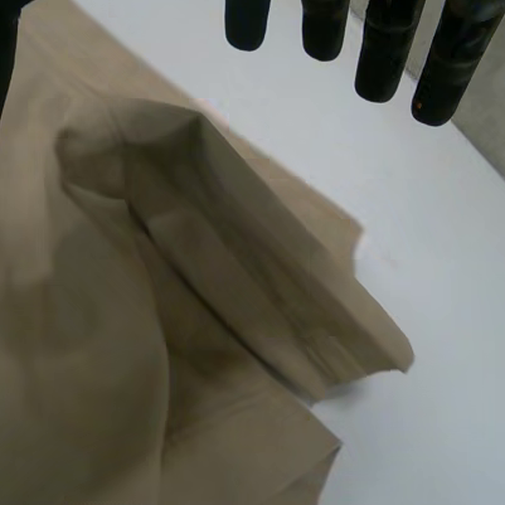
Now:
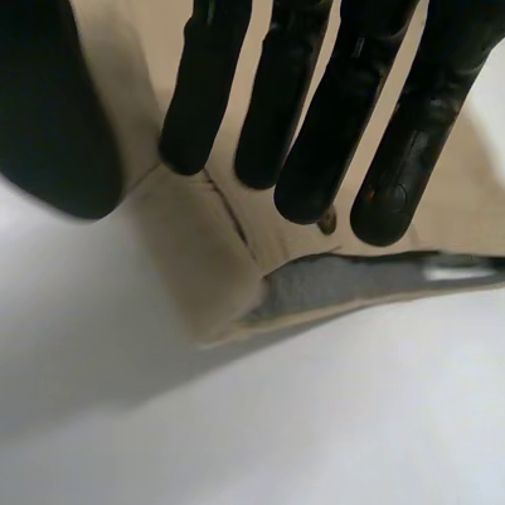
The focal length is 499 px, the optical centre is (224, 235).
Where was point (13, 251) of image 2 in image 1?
out of view
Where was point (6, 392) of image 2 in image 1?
out of view
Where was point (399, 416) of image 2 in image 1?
out of view
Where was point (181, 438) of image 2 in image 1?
out of view
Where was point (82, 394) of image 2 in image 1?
out of view
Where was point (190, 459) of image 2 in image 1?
out of view
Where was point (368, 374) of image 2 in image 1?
out of view
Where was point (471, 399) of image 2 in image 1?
out of view
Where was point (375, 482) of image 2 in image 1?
out of view
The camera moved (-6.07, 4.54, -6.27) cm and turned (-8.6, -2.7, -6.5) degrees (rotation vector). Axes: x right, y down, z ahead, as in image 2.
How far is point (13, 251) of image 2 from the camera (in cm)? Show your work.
Same point in image 1: out of view, so can't triangulate
Depth ~ 20.1 cm
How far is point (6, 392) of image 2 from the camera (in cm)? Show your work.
Same point in image 1: out of view, so can't triangulate
Depth ~ 17.9 cm
